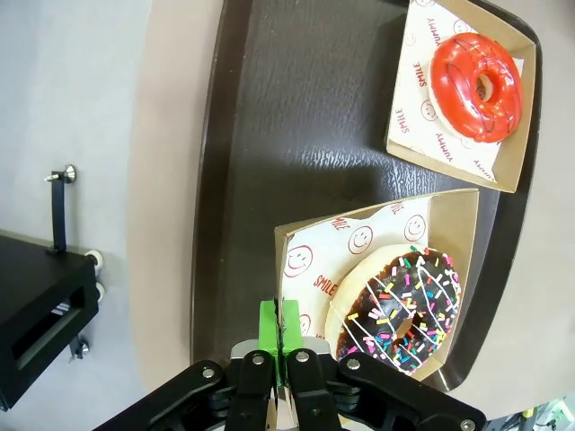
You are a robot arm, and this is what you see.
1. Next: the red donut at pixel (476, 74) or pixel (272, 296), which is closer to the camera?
The red donut at pixel (476, 74).
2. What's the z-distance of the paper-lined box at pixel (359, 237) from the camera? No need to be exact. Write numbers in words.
Eighteen centimetres.
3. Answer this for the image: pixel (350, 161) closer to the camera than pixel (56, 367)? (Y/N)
Y.
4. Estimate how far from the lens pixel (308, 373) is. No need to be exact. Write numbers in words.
Nine centimetres.
